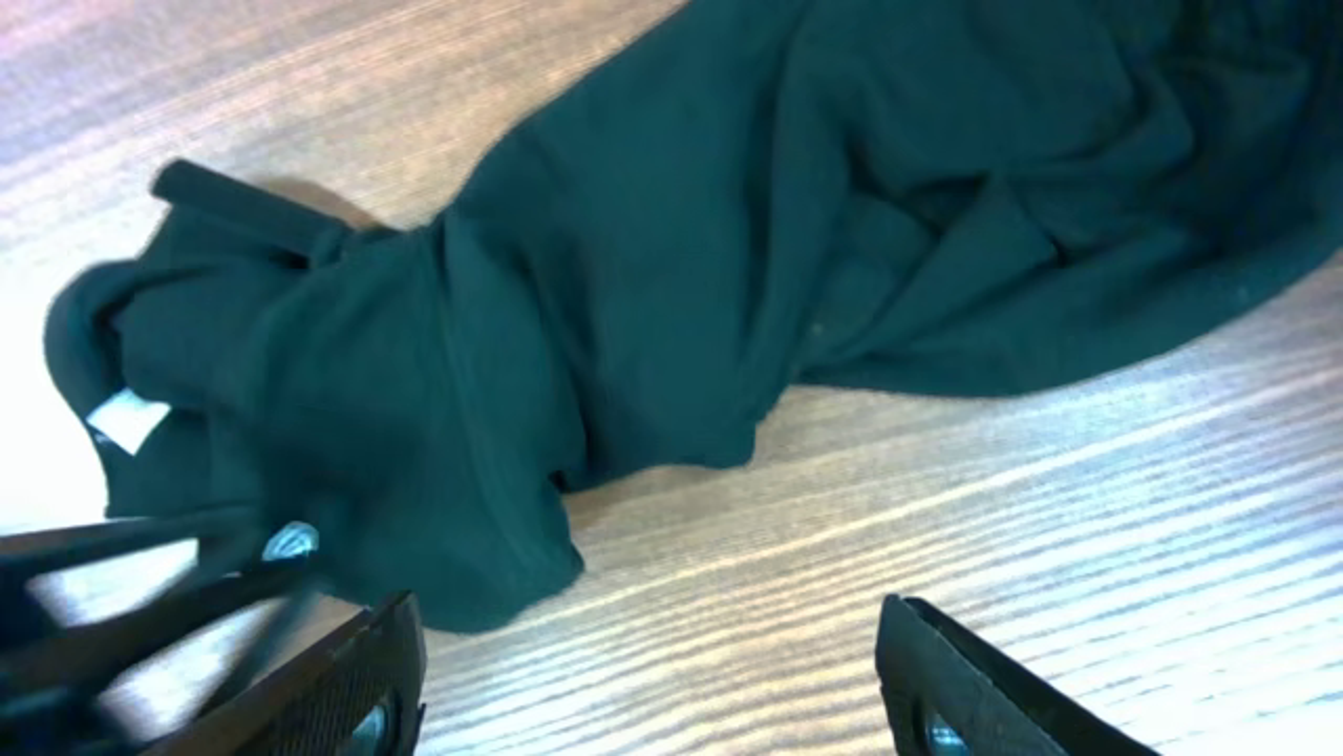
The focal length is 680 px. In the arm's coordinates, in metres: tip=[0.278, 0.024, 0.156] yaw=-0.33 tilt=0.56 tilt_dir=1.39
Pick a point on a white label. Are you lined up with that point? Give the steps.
White label: at (129, 416)
Spot straight below the gripper: (706, 523)
Gap right in the picture ≈ -0.218 m
Gap up in the picture ≈ 0.038 m
Picture right, in the arm's axes = (cos(yaw), sin(yaw)) = (cos(-0.33), sin(-0.33)) = (0.946, -0.324)
Picture up, in the arm's axes = (-sin(yaw), cos(yaw)) = (0.324, 0.946)
Move = gap right * picture right + gap up * picture up = -0.218 * (0.946, -0.324) + 0.038 * (0.324, 0.946) = (-0.194, 0.107) m
Goal = tip + move = (0.278, 0.024) + (-0.194, 0.107) = (0.084, 0.131) m
Distance to move = sqrt((-0.194)^2 + 0.107^2) = 0.222 m
Lined up (within 0.02 m)? 0.222 >= 0.02, so no
